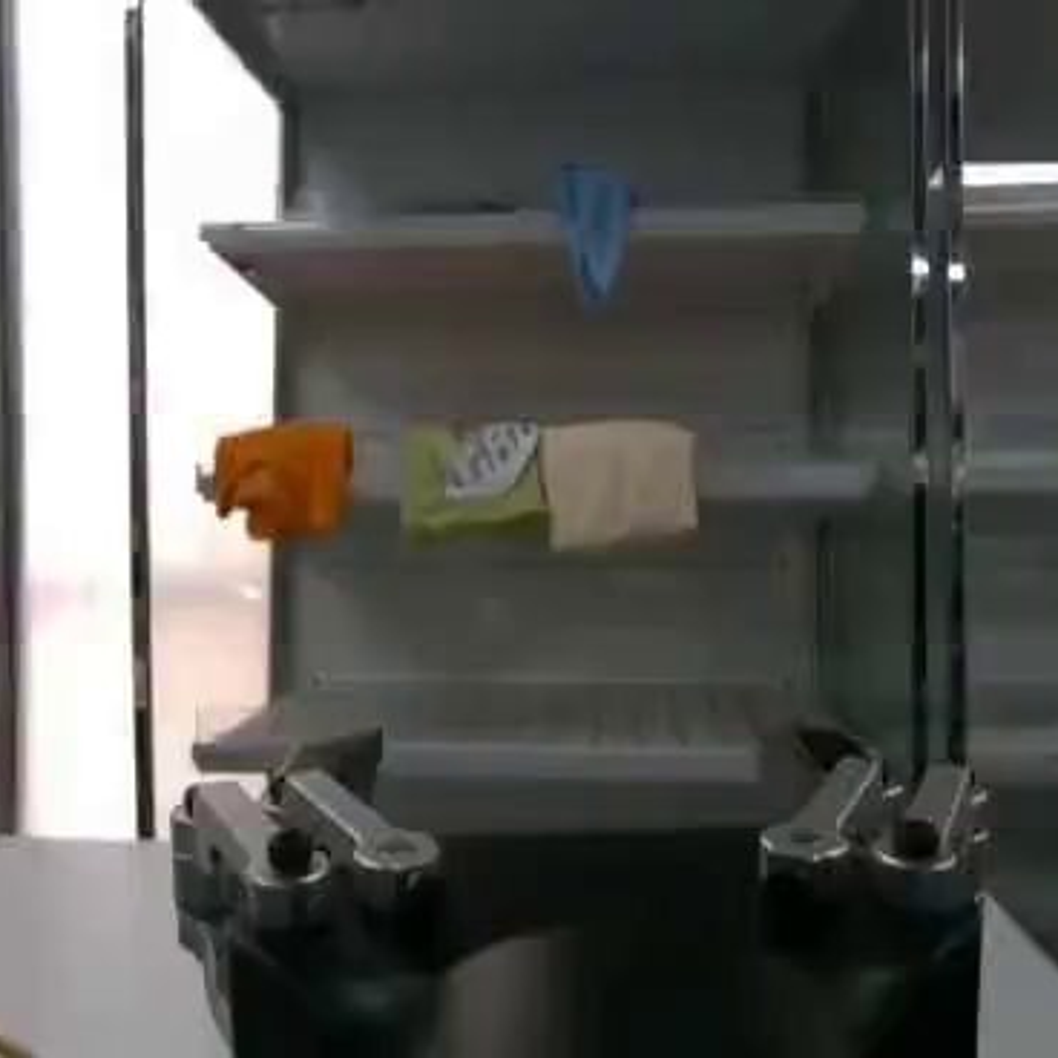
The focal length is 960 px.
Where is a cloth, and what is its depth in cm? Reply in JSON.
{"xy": [616, 464], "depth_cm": 122.7}
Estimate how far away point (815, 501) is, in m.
1.234
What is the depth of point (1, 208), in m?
1.940
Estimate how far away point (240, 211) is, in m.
1.831
